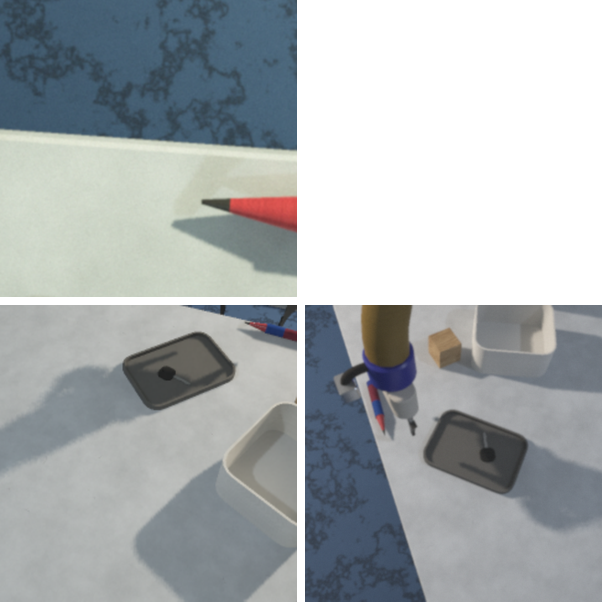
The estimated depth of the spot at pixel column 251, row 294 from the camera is 15.8 centimetres.
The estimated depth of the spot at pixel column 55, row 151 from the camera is 16.4 centimetres.
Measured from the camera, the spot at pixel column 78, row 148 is 16.3 centimetres away.
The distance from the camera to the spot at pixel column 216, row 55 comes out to 97.0 centimetres.
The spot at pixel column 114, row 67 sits 100.7 centimetres from the camera.
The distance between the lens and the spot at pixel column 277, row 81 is 95.4 centimetres.
